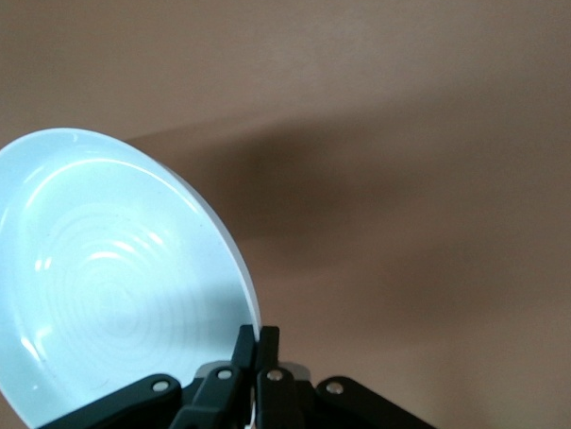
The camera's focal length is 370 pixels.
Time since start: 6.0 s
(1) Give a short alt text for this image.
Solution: Black gripper holding a pale round dish
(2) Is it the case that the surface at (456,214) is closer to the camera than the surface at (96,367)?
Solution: No
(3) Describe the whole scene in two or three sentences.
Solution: A black gripper holds a shiny, pale blue-white round dish by its rim at the left of the view. The background is a plain brown surface with soft, blurry shadows across it. Bright reflections and faint circular ridges show on the dish.
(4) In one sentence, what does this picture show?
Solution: The picture shows a black robotic gripper at the edge of a glossy, pale round dish, against a plain brown background.
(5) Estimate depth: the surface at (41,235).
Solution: 7.7 inches
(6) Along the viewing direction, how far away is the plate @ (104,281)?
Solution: 7.5 inches
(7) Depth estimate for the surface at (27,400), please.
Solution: 7.9 inches
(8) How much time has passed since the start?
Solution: 6.0 s
